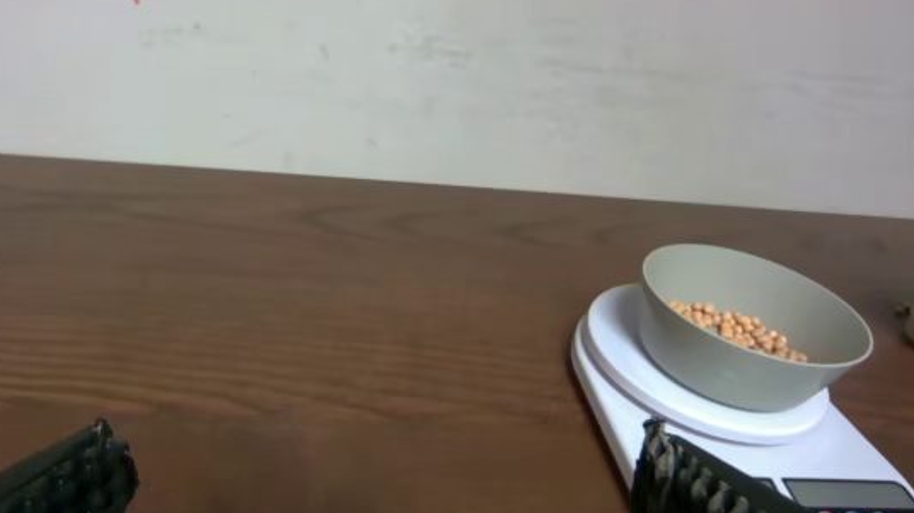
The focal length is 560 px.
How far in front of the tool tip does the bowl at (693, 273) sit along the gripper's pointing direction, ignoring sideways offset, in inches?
10.1 inches
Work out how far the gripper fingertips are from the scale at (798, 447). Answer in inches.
12.4 inches
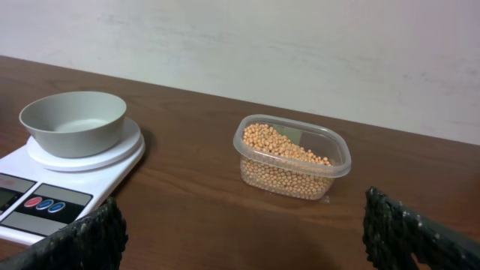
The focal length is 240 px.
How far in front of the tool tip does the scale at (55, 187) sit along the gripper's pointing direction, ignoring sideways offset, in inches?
6.2 inches
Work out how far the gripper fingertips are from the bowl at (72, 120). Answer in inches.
14.4 inches
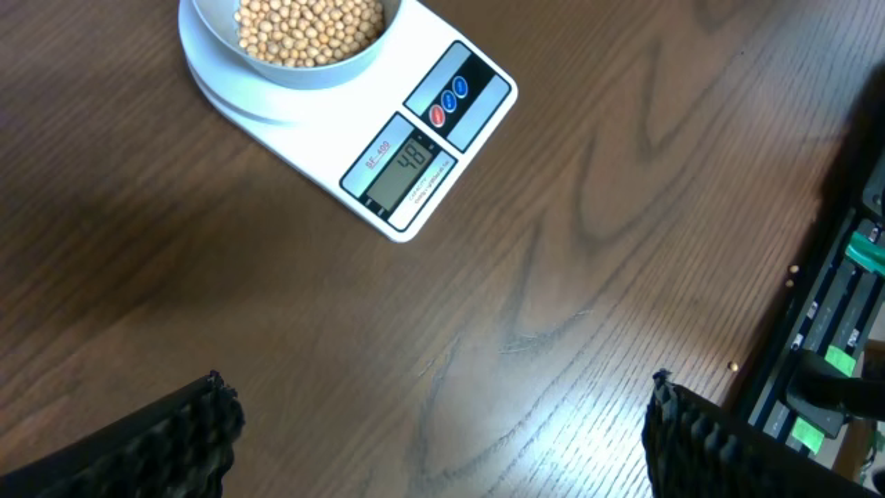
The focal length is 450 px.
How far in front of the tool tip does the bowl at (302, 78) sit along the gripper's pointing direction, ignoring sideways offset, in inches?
8.0 inches
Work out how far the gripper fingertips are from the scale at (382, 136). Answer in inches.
9.6 inches
